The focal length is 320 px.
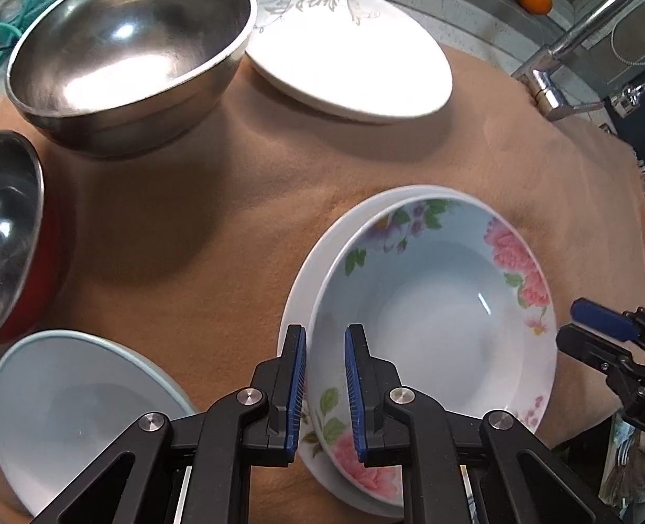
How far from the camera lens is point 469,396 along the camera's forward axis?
17.9 cm

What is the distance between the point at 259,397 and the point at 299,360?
0.024 m

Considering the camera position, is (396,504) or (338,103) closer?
(396,504)

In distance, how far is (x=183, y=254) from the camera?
0.161 metres

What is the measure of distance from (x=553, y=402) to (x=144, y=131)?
0.357 m

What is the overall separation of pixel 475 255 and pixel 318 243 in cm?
10.4

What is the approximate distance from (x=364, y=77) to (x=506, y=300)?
0.660 feet

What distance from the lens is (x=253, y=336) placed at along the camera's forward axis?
6.40 inches

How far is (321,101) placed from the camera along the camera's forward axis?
6.87 inches

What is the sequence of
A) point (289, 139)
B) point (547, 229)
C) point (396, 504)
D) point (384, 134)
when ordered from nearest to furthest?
point (396, 504)
point (289, 139)
point (384, 134)
point (547, 229)

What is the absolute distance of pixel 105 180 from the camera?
15.4 cm

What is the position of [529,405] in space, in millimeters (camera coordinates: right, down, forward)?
(139, 99, 168)

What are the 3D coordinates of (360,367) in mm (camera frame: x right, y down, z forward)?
(11, 32, 92)

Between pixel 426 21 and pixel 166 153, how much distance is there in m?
0.412

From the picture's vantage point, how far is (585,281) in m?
0.263

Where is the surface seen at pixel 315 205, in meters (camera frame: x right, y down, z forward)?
(-0.004, -0.033, 0.189)

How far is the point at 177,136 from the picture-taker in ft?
0.567

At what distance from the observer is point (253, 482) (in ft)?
0.471

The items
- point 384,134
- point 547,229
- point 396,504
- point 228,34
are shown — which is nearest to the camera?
point 396,504

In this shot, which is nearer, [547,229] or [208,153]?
[208,153]

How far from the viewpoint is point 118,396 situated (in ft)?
0.372

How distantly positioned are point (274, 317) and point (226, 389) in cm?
4.7

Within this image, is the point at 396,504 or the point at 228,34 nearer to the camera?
the point at 396,504
